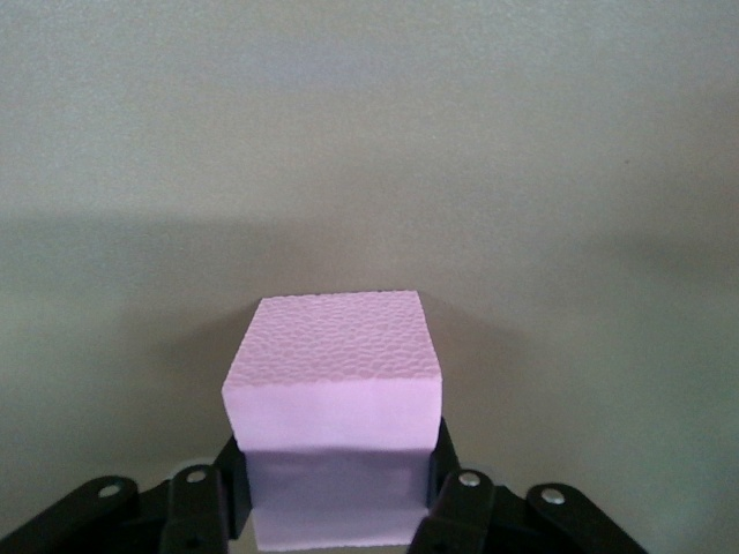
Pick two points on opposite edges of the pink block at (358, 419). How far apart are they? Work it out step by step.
Actual size ≈ 6.0 cm
Edges: (233, 426), (440, 415)
Size in pixels = sqrt((440 - 233)^2 + (426 - 415)^2) = 207 px
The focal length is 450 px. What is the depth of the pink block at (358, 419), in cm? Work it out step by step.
Depth = focal length * actual size / size in pixels = 450 * 6.0 / 207 = 13.0 cm
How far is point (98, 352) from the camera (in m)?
0.186
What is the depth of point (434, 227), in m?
0.174
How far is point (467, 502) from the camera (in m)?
0.105
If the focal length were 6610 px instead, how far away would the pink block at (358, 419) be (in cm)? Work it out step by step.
Depth = focal length * actual size / size in pixels = 6610 * 6.0 / 207 = 191.6 cm
